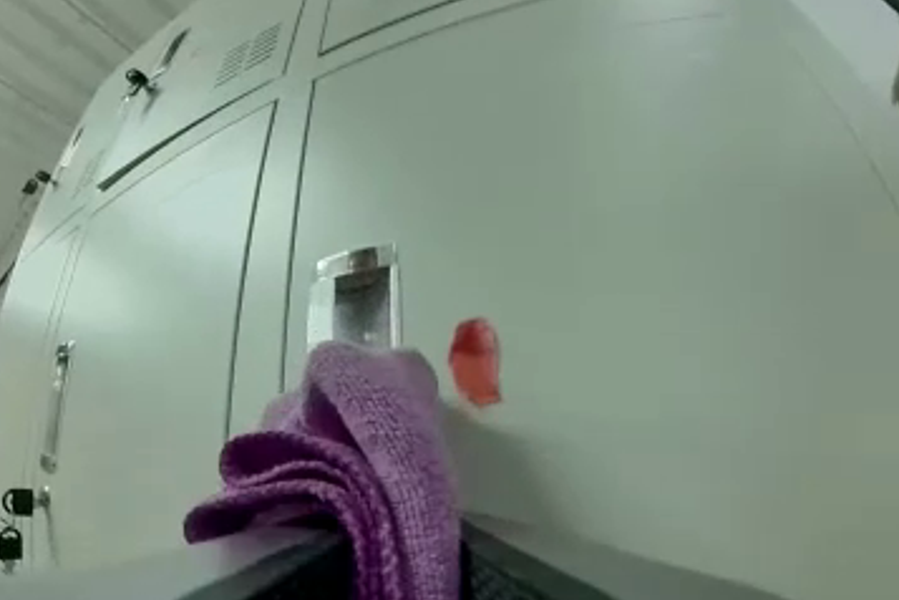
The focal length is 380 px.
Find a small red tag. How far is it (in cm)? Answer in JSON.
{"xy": [474, 359], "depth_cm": 13.2}
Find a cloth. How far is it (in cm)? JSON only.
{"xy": [361, 447], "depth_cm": 9.2}
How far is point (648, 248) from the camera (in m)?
0.12
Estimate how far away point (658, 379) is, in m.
0.11
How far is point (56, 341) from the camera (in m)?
0.28
